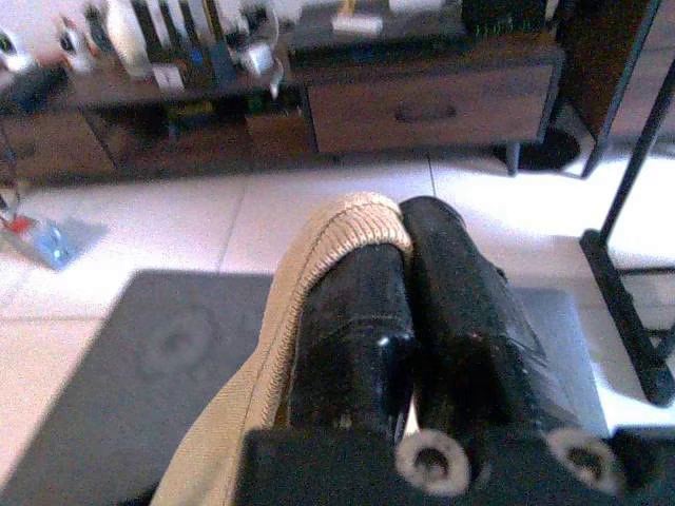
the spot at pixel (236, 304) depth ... 19 inches
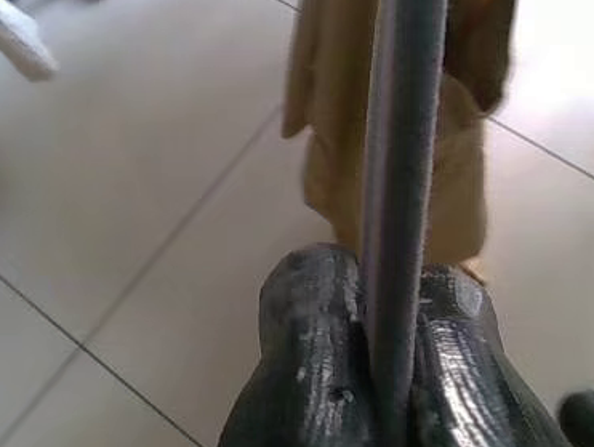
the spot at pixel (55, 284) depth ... 33 inches
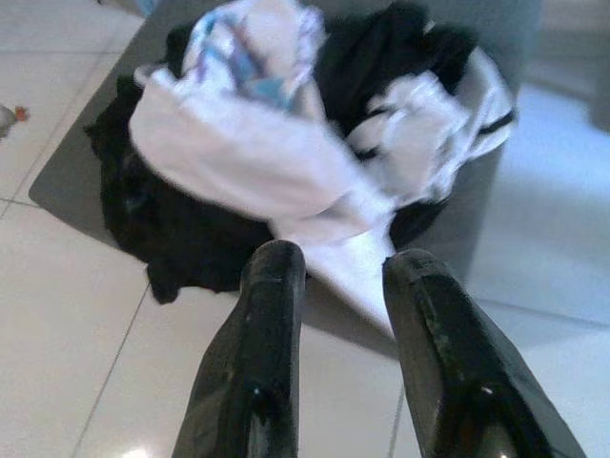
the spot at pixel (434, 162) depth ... 13 inches
